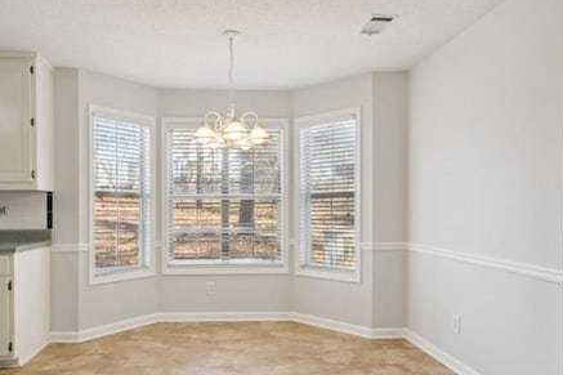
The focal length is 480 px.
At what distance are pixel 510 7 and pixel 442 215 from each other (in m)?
1.58

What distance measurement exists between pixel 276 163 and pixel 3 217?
277cm

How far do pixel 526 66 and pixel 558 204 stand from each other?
0.85m

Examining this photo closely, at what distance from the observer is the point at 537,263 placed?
9.30 feet

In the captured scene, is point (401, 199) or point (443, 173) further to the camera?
point (401, 199)

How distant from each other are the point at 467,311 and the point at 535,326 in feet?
2.53

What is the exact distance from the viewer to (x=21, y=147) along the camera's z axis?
12.7 feet

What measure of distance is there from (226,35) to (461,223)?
7.32 ft

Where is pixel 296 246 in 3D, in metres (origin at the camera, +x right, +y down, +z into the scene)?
(0.16, 0.65, 5.26)

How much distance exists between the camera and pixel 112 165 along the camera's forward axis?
4.69 metres

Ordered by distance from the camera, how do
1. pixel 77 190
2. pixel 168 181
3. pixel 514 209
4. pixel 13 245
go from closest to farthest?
pixel 514 209 → pixel 13 245 → pixel 77 190 → pixel 168 181

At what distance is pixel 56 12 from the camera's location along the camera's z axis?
3.14 meters

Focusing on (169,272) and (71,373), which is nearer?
(71,373)

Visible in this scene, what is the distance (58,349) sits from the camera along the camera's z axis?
4010 millimetres

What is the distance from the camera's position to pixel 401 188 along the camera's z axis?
477 cm

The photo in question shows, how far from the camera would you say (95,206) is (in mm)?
4518

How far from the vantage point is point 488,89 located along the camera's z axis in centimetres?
338

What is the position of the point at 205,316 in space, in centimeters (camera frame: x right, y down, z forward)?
(-83, 140, 512)

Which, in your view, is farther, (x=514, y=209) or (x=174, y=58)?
(x=174, y=58)

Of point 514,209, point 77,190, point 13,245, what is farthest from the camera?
point 77,190

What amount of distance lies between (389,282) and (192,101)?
9.08ft

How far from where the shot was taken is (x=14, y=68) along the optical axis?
3885 mm

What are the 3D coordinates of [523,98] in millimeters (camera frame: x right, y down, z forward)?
(1407, -513, 3015)
